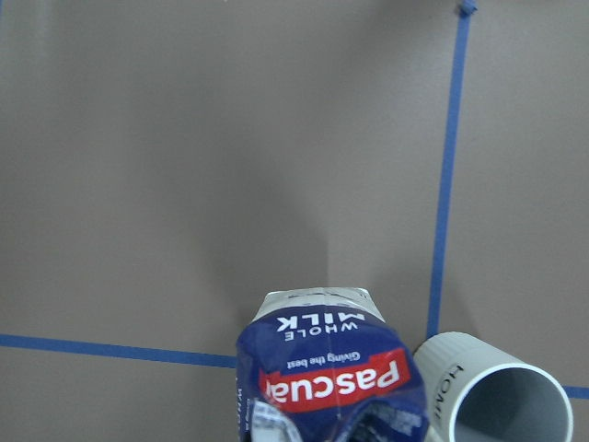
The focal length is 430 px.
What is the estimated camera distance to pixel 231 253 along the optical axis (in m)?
0.366

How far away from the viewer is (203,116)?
14.34 inches

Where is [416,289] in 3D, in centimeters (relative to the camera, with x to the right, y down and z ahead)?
(10.6, 5.7, 37.3)

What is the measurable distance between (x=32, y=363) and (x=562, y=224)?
1.553 ft

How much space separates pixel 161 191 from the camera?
1.190ft

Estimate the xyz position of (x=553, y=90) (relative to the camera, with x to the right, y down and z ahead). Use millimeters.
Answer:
(229, -118, 378)

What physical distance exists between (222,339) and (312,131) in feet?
0.637

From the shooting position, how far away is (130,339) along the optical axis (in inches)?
14.25

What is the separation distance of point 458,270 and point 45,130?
0.372 metres

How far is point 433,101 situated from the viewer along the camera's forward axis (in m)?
0.373

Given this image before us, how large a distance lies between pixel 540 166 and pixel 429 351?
0.626ft

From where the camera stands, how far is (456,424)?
0.354 m

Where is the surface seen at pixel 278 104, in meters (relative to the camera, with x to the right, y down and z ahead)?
(-0.014, -0.102, 0.367)

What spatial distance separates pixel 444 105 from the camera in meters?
0.374

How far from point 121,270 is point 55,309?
0.209 feet

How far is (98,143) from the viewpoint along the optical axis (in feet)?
1.182

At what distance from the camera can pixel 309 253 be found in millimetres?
368

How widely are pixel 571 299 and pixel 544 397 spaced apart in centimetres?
12.5
